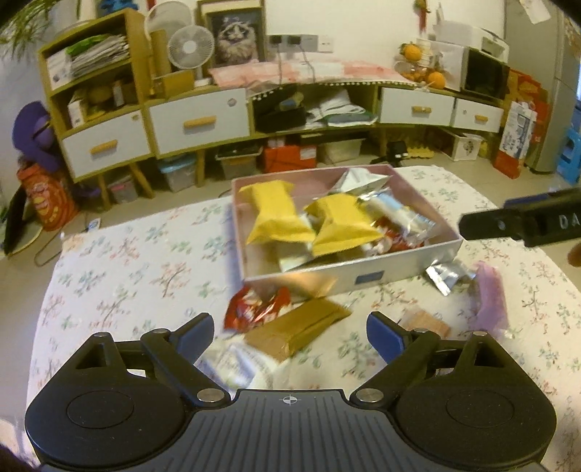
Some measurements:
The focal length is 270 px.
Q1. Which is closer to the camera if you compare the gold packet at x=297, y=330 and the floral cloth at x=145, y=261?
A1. The gold packet, I think.

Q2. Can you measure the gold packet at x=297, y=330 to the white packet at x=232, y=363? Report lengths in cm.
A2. About 5.7 cm apart.

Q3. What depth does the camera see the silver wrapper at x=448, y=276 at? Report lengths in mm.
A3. About 269 mm.

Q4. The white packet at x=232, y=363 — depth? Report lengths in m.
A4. Somewhere near 0.187 m.

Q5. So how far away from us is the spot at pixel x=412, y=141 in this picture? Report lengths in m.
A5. It's 1.320 m away.

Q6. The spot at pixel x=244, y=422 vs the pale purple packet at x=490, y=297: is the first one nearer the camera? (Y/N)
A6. Y.

